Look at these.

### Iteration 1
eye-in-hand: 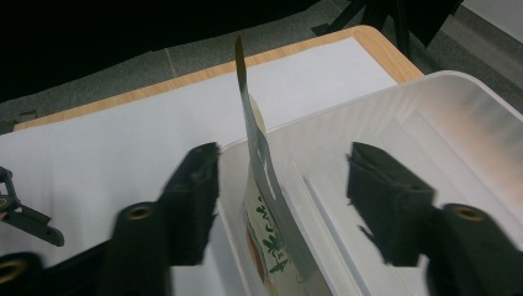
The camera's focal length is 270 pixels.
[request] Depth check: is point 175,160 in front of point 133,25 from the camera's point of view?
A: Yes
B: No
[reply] A
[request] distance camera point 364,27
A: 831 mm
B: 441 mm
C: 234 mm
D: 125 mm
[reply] B
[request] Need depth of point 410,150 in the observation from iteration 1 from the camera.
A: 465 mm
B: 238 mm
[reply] B

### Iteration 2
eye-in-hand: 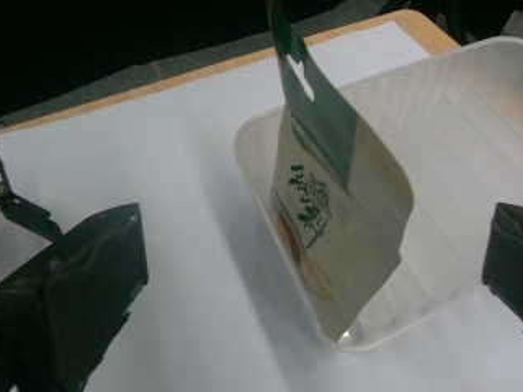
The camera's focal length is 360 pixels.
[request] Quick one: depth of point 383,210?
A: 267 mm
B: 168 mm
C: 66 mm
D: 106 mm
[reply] D
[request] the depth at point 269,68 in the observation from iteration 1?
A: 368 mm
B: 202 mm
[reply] A
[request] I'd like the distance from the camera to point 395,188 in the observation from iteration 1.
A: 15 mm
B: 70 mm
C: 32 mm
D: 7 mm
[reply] B

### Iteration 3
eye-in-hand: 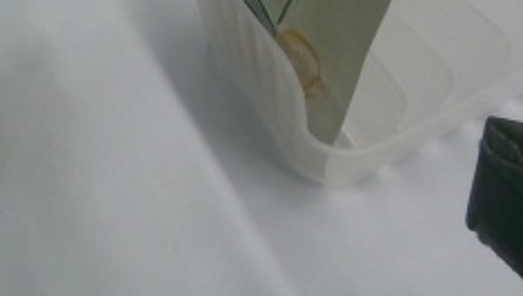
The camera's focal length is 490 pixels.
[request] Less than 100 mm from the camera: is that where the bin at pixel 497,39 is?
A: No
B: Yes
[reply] A
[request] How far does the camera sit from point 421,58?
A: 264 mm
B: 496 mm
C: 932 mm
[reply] A

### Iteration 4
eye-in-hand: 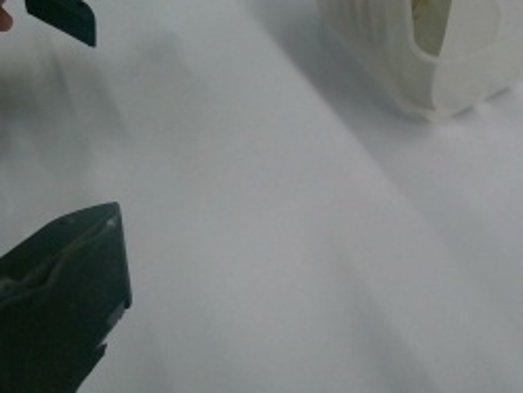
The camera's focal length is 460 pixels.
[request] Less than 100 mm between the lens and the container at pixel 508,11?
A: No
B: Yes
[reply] A
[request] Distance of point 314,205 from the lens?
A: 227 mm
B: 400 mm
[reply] A
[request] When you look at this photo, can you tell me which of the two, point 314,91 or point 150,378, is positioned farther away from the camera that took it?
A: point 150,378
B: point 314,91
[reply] B
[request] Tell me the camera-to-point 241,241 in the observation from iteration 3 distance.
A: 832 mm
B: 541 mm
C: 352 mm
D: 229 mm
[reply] D
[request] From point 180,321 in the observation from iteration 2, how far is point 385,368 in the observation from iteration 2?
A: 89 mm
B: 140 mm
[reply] B
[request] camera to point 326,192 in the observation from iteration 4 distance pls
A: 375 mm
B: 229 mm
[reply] B
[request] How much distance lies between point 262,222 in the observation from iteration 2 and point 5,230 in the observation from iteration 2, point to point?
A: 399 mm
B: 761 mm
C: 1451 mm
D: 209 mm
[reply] D
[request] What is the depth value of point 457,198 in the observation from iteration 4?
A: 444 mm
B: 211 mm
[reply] B
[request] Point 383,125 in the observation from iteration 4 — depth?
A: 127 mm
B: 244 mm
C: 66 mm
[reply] B
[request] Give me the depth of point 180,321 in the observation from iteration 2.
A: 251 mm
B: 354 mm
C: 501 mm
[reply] A
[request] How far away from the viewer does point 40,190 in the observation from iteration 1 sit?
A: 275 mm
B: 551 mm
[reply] A
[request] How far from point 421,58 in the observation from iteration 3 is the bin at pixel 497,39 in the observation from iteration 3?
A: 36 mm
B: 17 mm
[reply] A
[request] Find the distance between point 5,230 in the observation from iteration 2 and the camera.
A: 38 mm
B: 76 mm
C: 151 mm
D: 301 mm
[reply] D
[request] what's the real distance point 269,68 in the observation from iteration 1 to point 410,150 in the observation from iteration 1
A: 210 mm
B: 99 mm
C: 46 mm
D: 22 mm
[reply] A
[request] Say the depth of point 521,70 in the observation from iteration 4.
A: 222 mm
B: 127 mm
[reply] A
